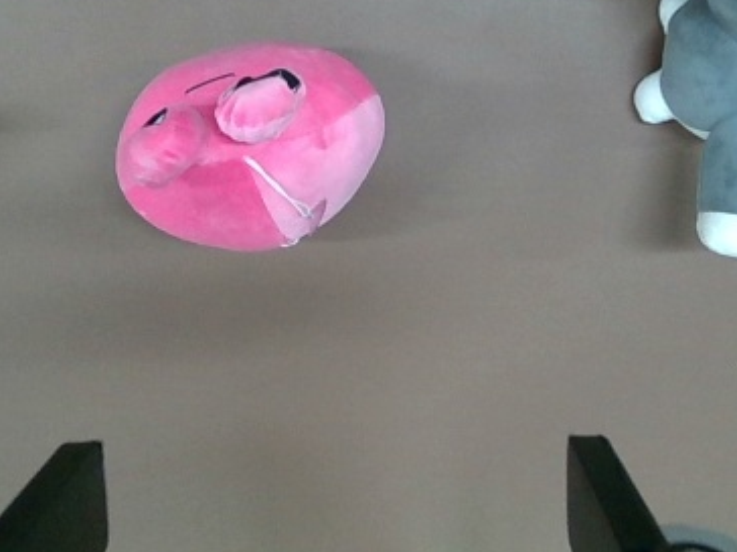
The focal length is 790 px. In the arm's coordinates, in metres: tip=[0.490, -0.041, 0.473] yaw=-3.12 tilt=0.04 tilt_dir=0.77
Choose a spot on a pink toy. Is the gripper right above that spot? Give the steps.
Pink toy: pixel (254, 150)
Spot straight below the gripper: (386, 156)
Gap right in the picture ≈ -0.077 m
Gap up in the picture ≈ 0.026 m
Picture right, in the arm's axes = (cos(yaw), sin(yaw)) = (cos(-3.12), sin(-3.12)) = (-1.000, -0.022)
Picture up, in the arm's axes = (-sin(yaw), cos(yaw)) = (0.022, -1.000)
Move = gap right * picture right + gap up * picture up = -0.077 * (-1.000, -0.022) + 0.026 * (0.022, -1.000) = (0.078, -0.024) m
Goal = tip + move = (0.490, -0.041) + (0.078, -0.024) = (0.568, -0.065) m
Distance to move = sqrt(0.078^2 + (-0.024)^2) = 0.082 m
Lined up (within 0.02 m)? 0.082 >= 0.02, so no
